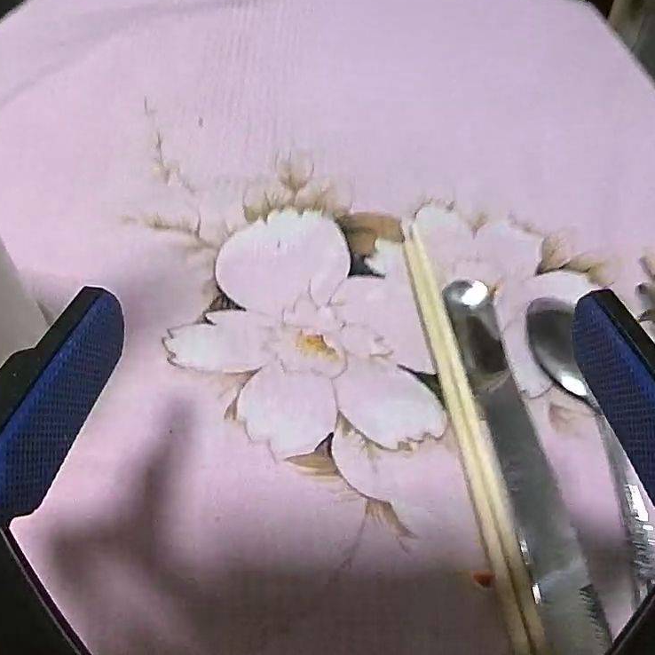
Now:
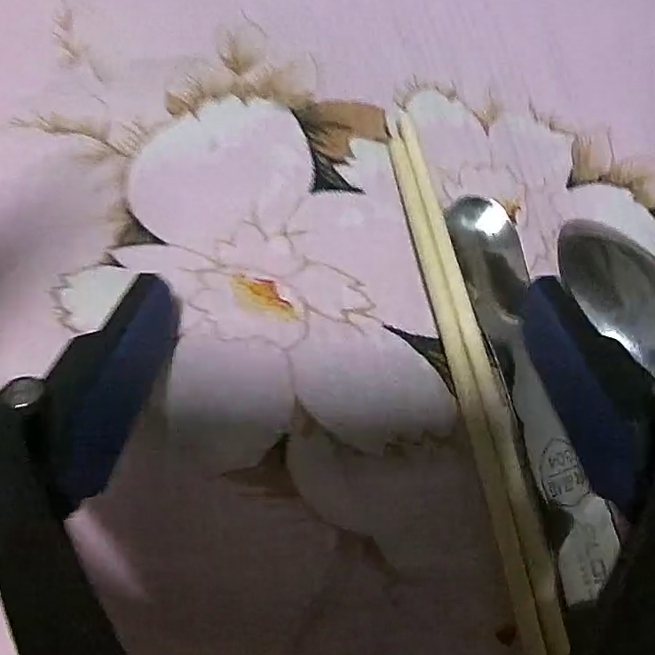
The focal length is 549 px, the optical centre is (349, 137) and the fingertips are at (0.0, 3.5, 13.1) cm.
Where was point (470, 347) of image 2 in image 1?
[457, 380]
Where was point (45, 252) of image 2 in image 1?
[156, 312]
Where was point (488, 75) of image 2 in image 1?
[479, 192]
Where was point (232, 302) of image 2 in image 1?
[294, 348]
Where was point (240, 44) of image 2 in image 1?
[294, 169]
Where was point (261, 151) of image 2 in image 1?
[313, 248]
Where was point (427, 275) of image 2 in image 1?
[428, 332]
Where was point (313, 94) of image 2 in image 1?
[349, 207]
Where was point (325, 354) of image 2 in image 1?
[358, 382]
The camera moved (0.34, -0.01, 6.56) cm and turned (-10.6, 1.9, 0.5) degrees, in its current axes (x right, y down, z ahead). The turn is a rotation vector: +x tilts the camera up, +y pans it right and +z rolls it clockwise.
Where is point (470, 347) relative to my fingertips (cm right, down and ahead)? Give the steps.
In image 1: (457, 380)
Lens distortion: too large to triangulate
Estimated depth ≈ 12.2 cm
Right of the camera ≈ 2.9 cm
Down from the camera ≈ 5.0 cm
From the fingertips = (right, down, depth) - fingertips = (2.9, 5.0, 12.2) - (0.0, 3.5, 13.1) = (2.9, 1.5, -0.9) cm
Would the fingertips close on that exact spot? maybe
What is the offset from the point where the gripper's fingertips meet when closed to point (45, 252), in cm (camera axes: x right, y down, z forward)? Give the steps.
In image 1: (156, 312)
Lens distortion: too large to triangulate
Estimated depth ≈ 12.7 cm
Right of the camera ≈ -8.0 cm
Down from the camera ≈ 3.0 cm
From the fingertips = (right, down, depth) - fingertips = (-8.0, 3.0, 12.7) - (0.0, 3.5, 13.1) = (-8.0, -0.5, -0.4) cm
Would the fingertips close on that exact spot? no
